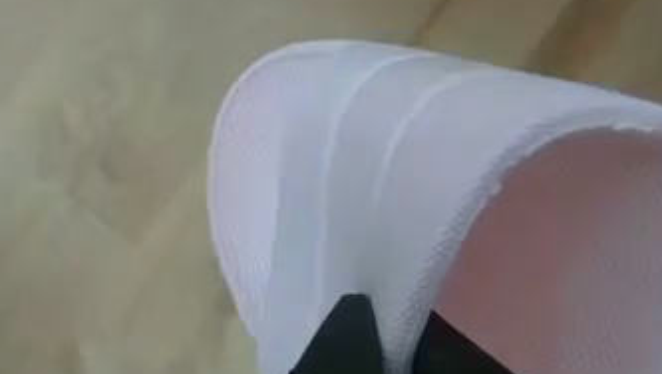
Of the two, the spot at pixel [412, 180] and the spot at pixel [10, 261], the one nearest the camera is the spot at pixel [412, 180].
From the camera, the spot at pixel [100, 52] is more distant than the spot at pixel [332, 373] by 23.3 centimetres.
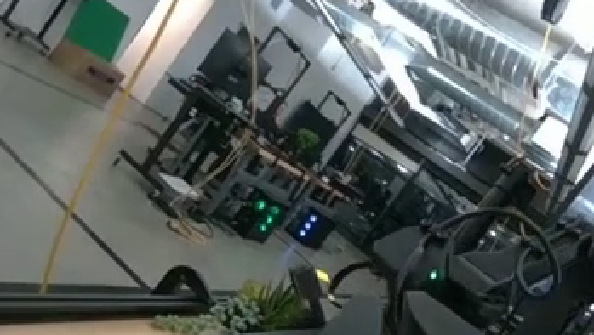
Of the two, the spot at pixel [268, 87] and the spot at pixel [569, 31], the one nearest the camera is the spot at pixel [569, 31].
From the camera, the spot at pixel [2, 235] is more distant than the spot at pixel [552, 312] by 190.3 centimetres.
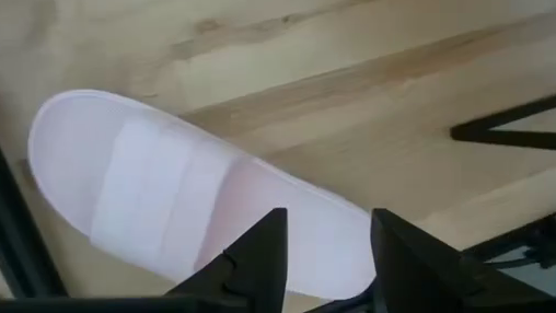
Of the two, the spot at pixel [11, 31] and the spot at pixel [520, 194], the one nearest the camera is the spot at pixel [11, 31].
From the camera, the spot at pixel [496, 230] is more distant than the spot at pixel [282, 285] by 21.6 centimetres.
